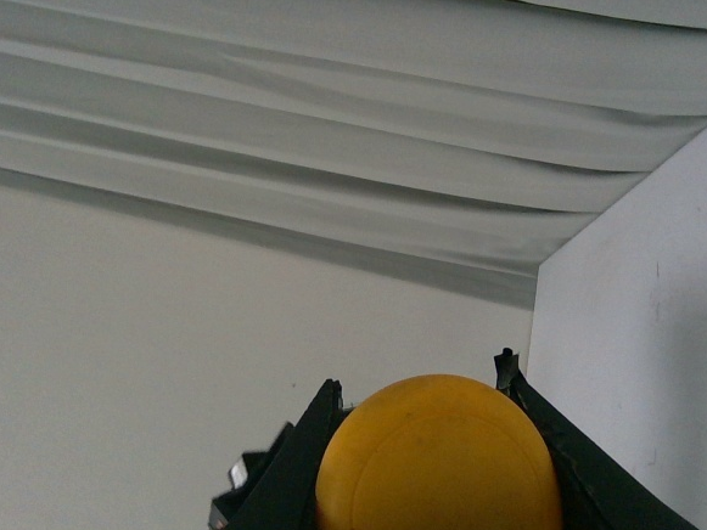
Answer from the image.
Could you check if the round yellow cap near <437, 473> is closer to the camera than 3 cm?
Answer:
no
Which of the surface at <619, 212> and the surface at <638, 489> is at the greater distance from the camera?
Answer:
the surface at <619, 212>
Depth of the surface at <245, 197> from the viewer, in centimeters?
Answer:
81.2 cm
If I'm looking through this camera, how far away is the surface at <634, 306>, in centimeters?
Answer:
58.6 cm
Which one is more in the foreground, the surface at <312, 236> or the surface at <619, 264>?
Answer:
the surface at <619, 264>
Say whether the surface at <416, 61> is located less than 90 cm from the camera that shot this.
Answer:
yes
